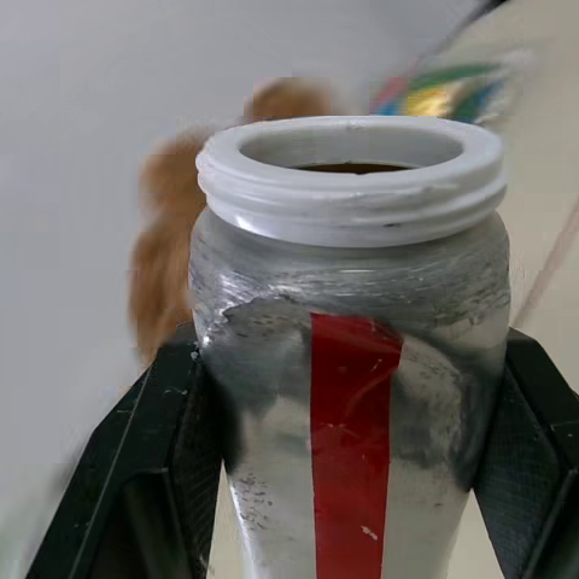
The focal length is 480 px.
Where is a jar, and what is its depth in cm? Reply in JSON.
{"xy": [350, 362], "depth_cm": 6.0}
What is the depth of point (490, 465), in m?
0.075
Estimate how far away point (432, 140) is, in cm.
7.1
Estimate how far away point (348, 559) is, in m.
0.079
